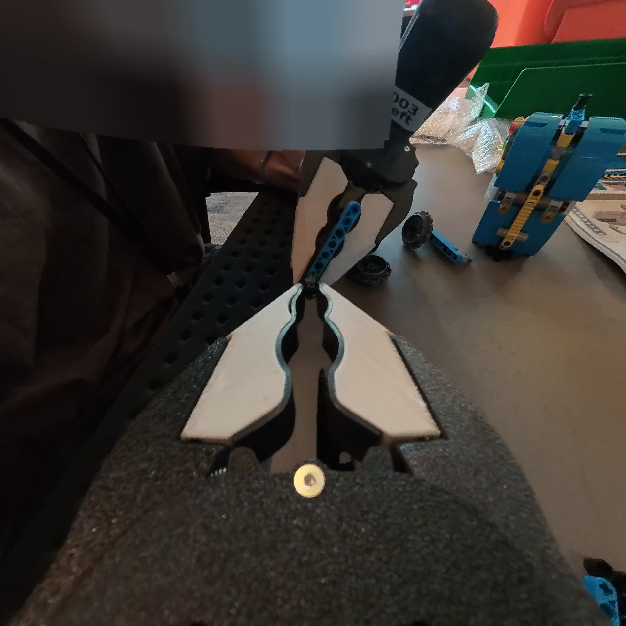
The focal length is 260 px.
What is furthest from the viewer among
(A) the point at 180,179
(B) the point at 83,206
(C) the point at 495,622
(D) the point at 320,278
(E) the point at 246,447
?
(A) the point at 180,179

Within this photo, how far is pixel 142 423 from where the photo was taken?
6.6 centimetres

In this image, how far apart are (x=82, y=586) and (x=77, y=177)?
29.3 centimetres

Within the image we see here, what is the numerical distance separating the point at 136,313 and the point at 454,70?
35.2cm

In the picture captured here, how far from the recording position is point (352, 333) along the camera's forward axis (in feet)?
0.316

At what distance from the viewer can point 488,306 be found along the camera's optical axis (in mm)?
239

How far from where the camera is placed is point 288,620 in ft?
0.121

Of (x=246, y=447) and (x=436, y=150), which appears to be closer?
(x=246, y=447)

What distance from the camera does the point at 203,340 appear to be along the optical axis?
0.210 m

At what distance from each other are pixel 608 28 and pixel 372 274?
70.5cm

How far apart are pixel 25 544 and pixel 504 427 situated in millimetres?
280

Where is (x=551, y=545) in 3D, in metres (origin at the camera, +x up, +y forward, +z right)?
(-0.041, 0.046, 0.042)

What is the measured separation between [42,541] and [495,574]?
0.678 ft

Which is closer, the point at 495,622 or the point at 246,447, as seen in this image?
the point at 495,622

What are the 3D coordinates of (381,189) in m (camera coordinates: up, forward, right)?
(0.100, 0.212, 0.055)

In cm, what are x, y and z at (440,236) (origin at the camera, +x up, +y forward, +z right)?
(8.5, 29.0, 14.1)

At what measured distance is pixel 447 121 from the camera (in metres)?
0.464

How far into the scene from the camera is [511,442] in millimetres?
168

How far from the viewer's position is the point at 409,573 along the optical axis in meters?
0.041

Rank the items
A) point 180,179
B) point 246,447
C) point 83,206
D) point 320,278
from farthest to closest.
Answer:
point 180,179, point 83,206, point 320,278, point 246,447

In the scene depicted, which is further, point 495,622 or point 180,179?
point 180,179

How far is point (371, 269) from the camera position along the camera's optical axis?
0.266m

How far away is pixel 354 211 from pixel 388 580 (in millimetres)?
157
